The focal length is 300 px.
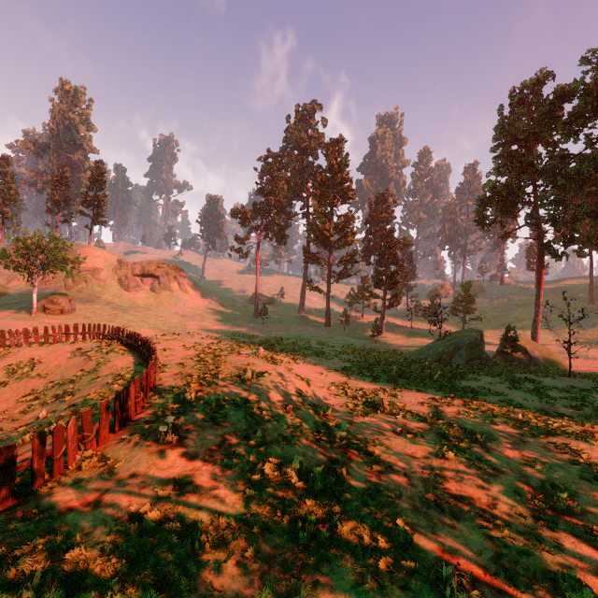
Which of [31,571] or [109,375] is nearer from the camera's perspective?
[31,571]

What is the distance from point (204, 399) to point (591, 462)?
41.6 ft

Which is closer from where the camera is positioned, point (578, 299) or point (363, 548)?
point (363, 548)

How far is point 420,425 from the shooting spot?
12.0 m

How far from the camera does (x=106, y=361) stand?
16266 millimetres

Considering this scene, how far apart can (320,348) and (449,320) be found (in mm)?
39533

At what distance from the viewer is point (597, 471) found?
8703mm

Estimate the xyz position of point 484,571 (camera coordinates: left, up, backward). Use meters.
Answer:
(-3.37, -4.95, -5.43)

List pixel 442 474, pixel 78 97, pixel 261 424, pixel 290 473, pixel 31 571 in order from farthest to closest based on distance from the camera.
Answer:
pixel 78 97
pixel 261 424
pixel 442 474
pixel 290 473
pixel 31 571

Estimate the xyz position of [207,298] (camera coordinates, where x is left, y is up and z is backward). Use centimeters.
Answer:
(1829, 9, -6003)

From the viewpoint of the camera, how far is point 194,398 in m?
10.9

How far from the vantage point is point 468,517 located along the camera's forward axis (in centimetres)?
680

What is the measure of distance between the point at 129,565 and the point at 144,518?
1046 millimetres

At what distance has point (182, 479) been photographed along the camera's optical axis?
7043 millimetres

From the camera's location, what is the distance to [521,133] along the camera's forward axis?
3100cm

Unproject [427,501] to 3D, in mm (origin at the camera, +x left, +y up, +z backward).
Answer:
(-3135, -4937, -7297)

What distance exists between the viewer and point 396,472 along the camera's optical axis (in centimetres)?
848

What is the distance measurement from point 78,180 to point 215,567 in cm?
9558

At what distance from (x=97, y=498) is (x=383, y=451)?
25.5 feet

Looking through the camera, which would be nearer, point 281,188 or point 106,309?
point 106,309

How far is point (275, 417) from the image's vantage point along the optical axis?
10586 mm

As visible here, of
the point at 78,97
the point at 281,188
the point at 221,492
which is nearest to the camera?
the point at 221,492

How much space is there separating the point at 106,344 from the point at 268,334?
77.2 feet
